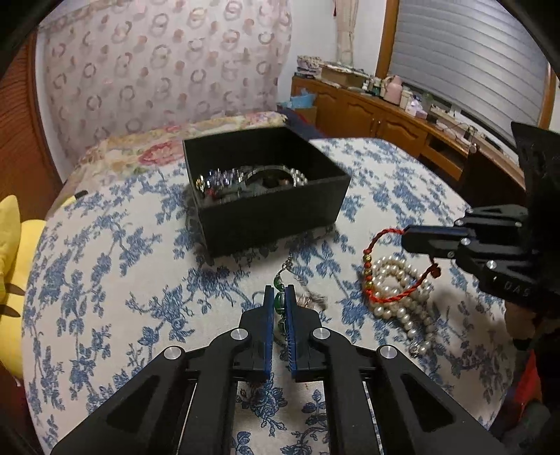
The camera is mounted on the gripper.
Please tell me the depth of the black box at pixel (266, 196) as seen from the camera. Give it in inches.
Roughly 5.8 inches from the viewpoint.
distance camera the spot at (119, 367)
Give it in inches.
The camera is 3.9 inches from the spot at (119, 367).
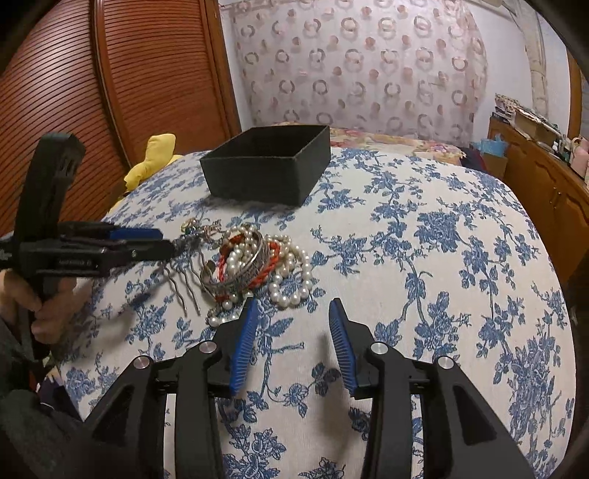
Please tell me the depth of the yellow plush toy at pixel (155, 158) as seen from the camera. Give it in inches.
Roughly 23.3 inches from the viewpoint.
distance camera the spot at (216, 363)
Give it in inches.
The camera is 2.8 inches from the spot at (216, 363).
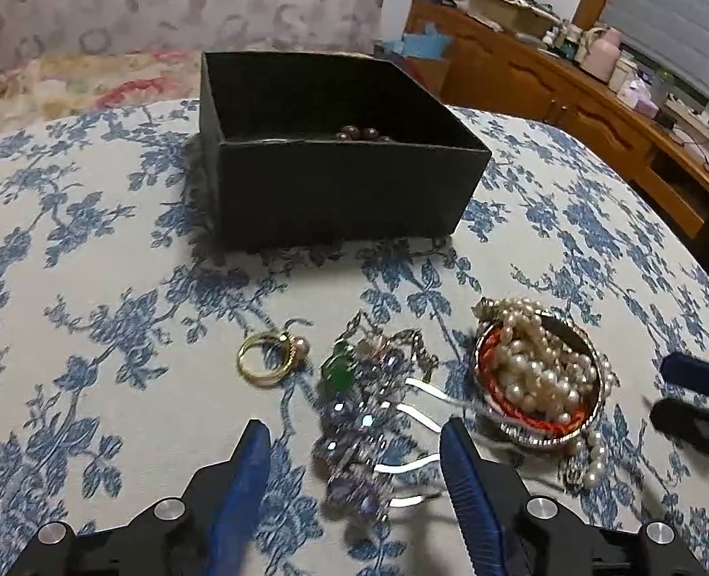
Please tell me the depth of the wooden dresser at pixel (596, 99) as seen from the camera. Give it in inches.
Roughly 45.9 inches from the viewpoint.
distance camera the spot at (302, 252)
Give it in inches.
The camera is 7.7 inches from the spot at (302, 252).
